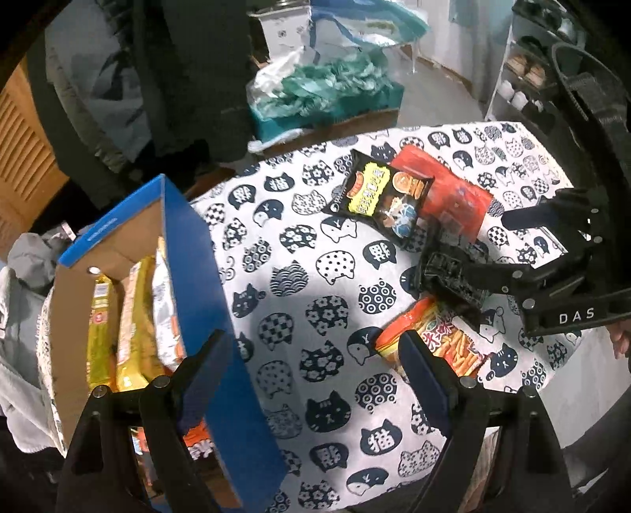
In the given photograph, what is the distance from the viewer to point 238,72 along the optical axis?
1.001 ft

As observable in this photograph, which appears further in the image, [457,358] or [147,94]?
[147,94]

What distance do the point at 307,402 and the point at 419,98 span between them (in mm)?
1371

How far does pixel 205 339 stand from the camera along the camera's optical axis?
0.162 m

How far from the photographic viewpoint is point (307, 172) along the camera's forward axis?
300mm

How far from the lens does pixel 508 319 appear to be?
207 millimetres

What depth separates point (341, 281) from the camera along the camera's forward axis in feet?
0.802

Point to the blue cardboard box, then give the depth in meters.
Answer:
(221,316), 0.219 meters

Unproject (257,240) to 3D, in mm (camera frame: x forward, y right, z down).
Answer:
(265, -63, -28)

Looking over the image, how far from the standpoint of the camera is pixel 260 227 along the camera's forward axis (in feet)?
0.886

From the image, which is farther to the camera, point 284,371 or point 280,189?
point 280,189

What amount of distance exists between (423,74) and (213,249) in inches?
66.53

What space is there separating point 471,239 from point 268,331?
0.252 metres

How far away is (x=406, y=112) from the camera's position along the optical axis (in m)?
0.904

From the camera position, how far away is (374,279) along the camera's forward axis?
0.808 ft

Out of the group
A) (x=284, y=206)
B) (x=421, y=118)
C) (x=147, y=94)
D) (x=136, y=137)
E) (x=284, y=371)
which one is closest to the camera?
(x=284, y=371)

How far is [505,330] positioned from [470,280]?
0.141 m

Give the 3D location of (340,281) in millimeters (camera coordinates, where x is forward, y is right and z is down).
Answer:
(244, 27, 16)
